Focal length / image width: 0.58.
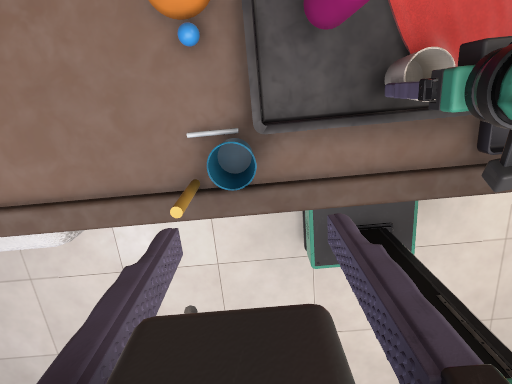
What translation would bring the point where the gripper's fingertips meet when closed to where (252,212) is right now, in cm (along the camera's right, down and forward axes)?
(-0.5, 1.0, 32.7)

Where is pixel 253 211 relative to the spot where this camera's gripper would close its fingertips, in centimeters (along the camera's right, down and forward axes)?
(-0.3, 0.8, 32.6)

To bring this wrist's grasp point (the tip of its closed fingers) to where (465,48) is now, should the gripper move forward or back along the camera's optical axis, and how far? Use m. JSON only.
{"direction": "forward", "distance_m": 0.119}

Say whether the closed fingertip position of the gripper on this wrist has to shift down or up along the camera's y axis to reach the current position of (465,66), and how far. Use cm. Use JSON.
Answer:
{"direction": "up", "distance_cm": 13.4}

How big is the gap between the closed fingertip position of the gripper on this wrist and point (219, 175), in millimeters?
290

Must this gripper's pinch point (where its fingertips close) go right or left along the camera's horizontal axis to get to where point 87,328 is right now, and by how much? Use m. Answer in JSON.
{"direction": "left", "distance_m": 0.051}

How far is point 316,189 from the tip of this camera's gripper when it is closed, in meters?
0.331

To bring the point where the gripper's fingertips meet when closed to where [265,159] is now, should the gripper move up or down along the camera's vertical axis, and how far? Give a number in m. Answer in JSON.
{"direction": "up", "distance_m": 0.076}

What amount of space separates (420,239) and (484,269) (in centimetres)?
37.2

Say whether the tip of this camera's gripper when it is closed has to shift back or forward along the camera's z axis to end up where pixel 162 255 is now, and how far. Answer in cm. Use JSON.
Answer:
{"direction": "back", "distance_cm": 3.1}

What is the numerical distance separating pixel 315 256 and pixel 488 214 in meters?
0.865

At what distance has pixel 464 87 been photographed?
270mm

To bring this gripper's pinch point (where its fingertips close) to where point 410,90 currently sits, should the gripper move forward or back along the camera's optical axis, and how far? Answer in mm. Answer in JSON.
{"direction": "forward", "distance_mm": 171}

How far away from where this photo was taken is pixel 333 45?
430 mm

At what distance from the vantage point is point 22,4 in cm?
41.8

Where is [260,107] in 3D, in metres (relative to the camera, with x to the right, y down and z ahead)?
(0.006, -0.120, 0.430)

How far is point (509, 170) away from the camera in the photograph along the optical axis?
27.1cm

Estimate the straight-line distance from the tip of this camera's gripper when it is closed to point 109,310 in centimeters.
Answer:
8.3

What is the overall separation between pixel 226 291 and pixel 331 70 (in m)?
1.255

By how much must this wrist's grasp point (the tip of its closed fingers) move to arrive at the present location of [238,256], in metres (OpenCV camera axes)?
(-0.081, 0.279, 1.250)
